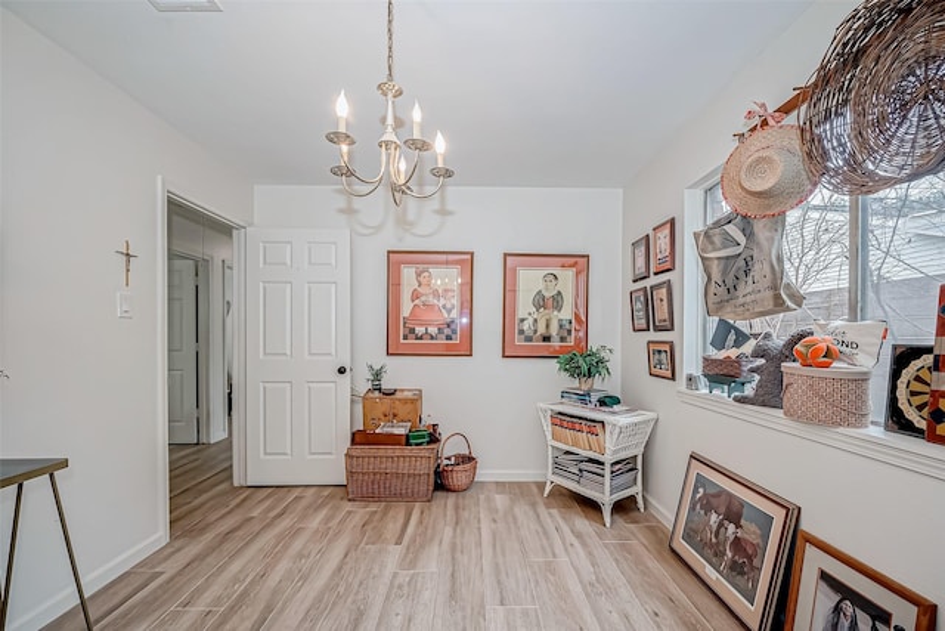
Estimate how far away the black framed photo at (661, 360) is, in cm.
265.0
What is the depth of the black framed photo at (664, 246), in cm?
263.1
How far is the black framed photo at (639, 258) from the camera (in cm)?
300.6
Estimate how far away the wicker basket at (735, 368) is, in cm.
197.5
